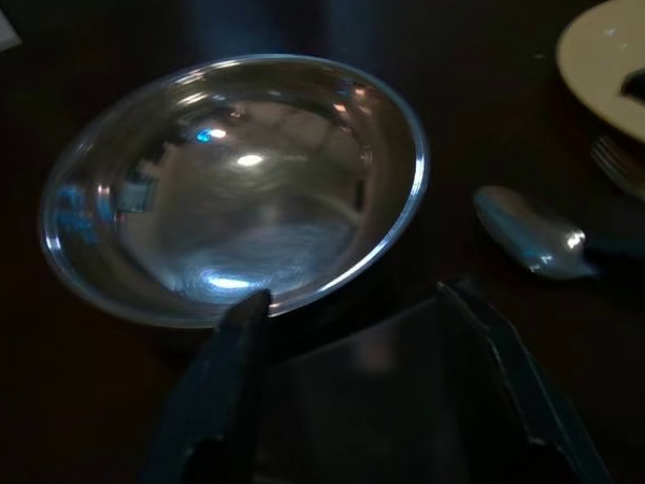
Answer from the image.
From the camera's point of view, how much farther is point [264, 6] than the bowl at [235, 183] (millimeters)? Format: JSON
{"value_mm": 183}

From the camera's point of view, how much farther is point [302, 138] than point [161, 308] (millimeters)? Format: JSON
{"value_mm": 67}

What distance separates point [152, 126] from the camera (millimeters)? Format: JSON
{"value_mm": 223}

